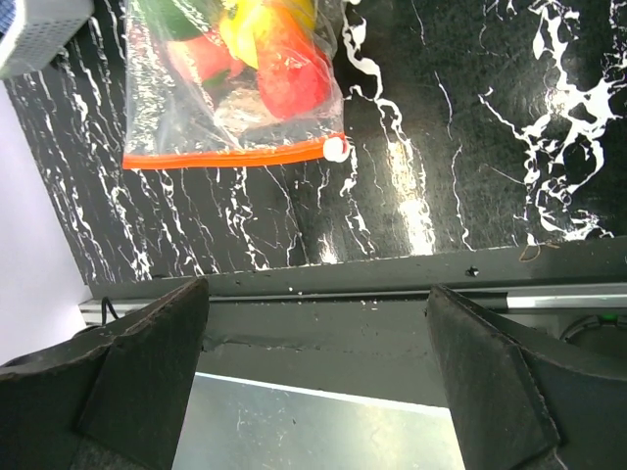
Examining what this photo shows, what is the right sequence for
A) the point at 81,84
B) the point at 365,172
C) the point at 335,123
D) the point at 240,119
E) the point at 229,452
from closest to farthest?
the point at 335,123, the point at 240,119, the point at 365,172, the point at 81,84, the point at 229,452

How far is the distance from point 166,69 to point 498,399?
13.53 inches

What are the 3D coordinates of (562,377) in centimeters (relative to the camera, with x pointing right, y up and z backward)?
(4.2, -2.4, -6.5)

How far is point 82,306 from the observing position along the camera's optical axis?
81.8cm

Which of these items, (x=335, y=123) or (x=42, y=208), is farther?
(x=42, y=208)

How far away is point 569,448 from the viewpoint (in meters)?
0.065

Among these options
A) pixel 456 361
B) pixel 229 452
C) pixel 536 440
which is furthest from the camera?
pixel 229 452

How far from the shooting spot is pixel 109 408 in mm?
80

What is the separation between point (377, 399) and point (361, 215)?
0.695ft

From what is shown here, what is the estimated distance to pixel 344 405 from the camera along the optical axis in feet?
1.521

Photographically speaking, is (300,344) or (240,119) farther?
(300,344)

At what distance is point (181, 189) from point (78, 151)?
258mm

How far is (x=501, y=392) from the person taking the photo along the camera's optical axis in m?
0.087

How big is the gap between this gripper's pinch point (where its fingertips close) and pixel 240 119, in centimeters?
19.4

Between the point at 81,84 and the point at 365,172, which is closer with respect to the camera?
the point at 365,172

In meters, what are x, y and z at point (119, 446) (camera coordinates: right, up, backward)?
(-0.044, -0.046, -0.084)

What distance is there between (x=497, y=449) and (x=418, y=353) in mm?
306

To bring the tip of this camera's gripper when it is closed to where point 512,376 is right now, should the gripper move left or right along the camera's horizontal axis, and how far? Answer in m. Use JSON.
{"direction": "right", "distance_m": 0.044}

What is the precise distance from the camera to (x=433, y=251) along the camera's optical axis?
0.344 metres

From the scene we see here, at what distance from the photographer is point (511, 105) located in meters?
0.276

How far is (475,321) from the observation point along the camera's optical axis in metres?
0.101

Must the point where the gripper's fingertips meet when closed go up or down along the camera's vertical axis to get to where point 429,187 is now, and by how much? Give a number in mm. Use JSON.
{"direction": "up", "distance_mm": 64}

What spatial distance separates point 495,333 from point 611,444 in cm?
3.6

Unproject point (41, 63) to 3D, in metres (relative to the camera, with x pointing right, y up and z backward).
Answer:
(-0.414, 0.264, -0.569)

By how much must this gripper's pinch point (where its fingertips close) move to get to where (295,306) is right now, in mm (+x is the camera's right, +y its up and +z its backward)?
(-25, -62, -311)

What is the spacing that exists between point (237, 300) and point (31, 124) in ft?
1.760

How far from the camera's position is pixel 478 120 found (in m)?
0.292
